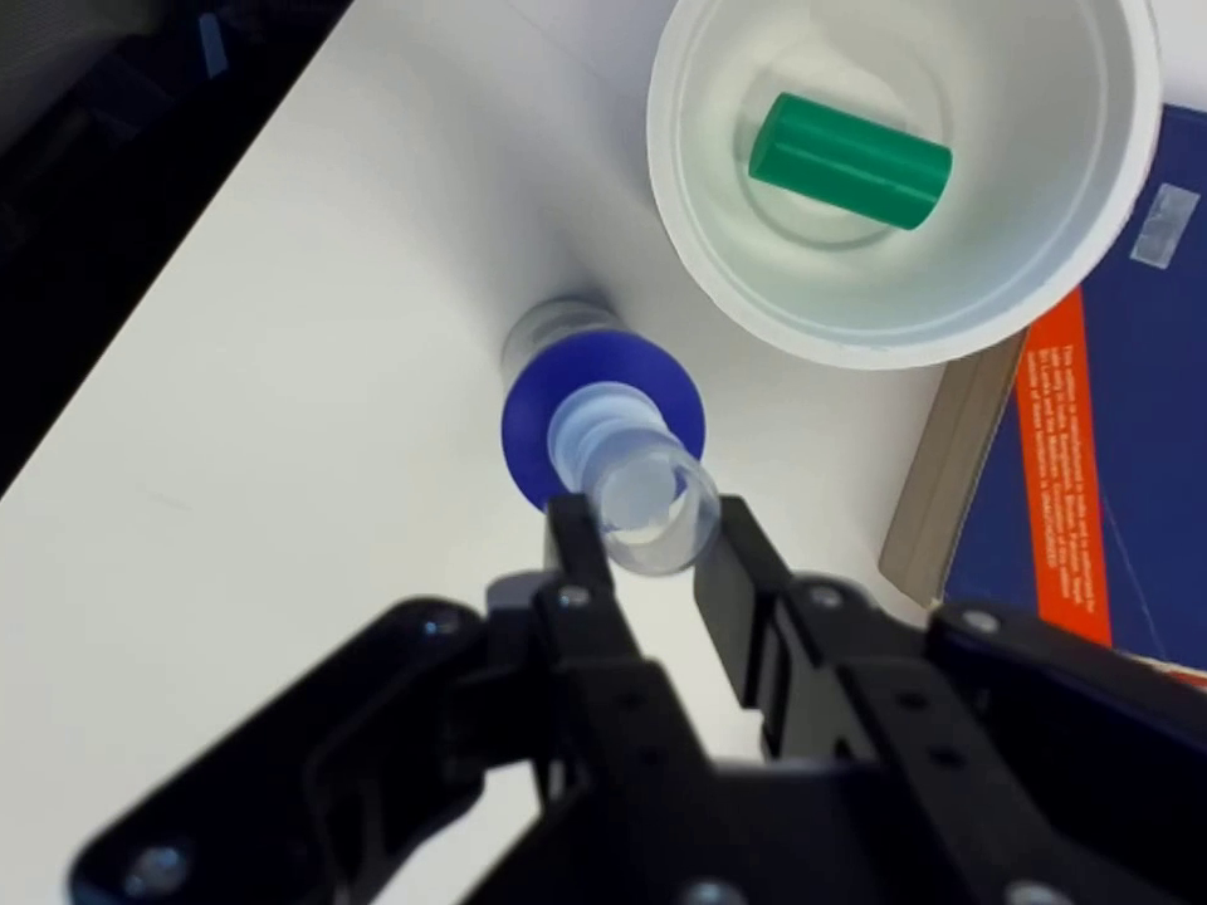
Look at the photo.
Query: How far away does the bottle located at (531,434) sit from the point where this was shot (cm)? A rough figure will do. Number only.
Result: 24
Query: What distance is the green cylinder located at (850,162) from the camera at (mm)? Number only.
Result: 318
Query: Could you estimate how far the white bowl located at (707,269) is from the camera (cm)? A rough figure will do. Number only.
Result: 30
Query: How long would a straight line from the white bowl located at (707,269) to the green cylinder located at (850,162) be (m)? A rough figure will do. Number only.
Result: 0.07
